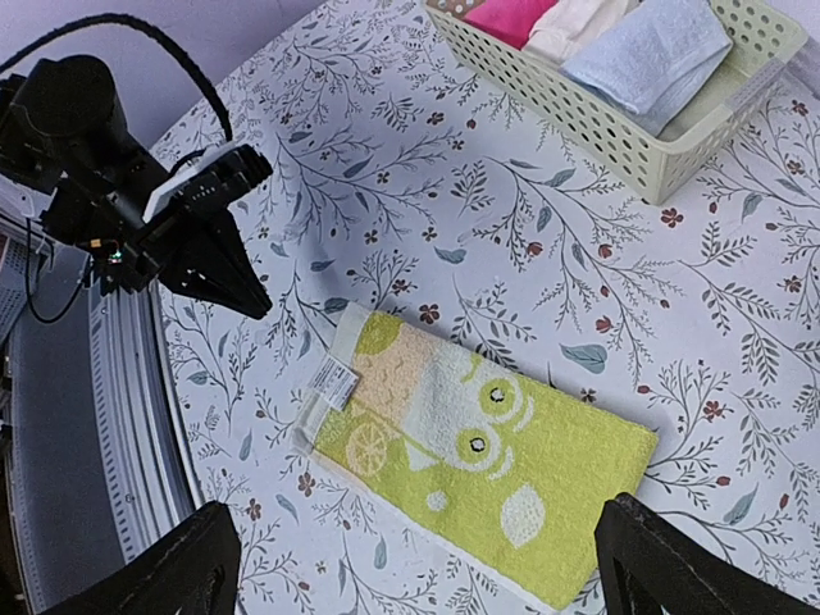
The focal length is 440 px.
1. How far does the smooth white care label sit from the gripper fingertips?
Right now, the smooth white care label is 234mm from the gripper tips.
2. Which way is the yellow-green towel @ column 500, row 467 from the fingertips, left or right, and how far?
To line the gripper up with the yellow-green towel @ column 500, row 467, it needs to move 56mm to the right.
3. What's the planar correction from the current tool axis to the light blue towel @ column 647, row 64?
The end effector points straight at the light blue towel @ column 647, row 64 after shifting 182mm to the right and 140mm up.
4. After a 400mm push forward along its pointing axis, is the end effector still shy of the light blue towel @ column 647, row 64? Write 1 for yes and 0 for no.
0
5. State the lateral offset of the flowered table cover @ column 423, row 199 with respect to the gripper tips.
I need to move sideways to line up with the flowered table cover, and the move is 10mm to the right.
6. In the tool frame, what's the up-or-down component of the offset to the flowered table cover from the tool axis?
For the arm to point straight at the flowered table cover, its up/down shift in the gripper's own frame is 12mm up.
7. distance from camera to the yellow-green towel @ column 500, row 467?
The range from the camera to the yellow-green towel @ column 500, row 467 is 265mm.
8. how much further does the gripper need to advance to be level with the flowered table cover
In the pointing direction, the distance still to close between the jaws and the flowered table cover is 311mm.
